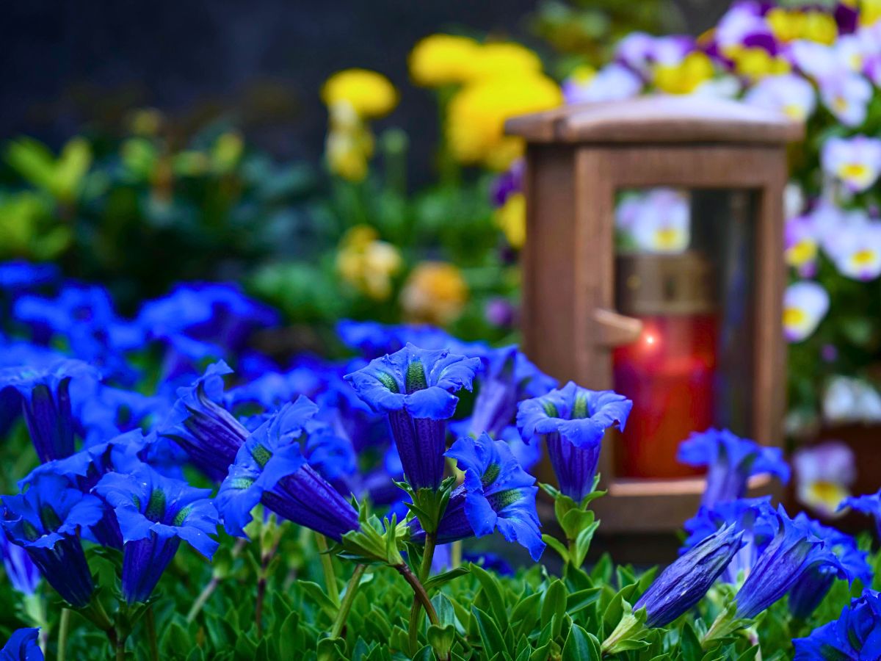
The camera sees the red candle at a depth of 88.2 cm.
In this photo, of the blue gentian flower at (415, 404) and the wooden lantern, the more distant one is the wooden lantern.
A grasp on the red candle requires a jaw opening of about 5.8 cm.
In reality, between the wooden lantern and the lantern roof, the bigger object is the wooden lantern.
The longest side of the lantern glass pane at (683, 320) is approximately 16.4 cm.
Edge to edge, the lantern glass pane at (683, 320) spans 7.8 cm.
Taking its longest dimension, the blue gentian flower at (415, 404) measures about 5.4 cm.
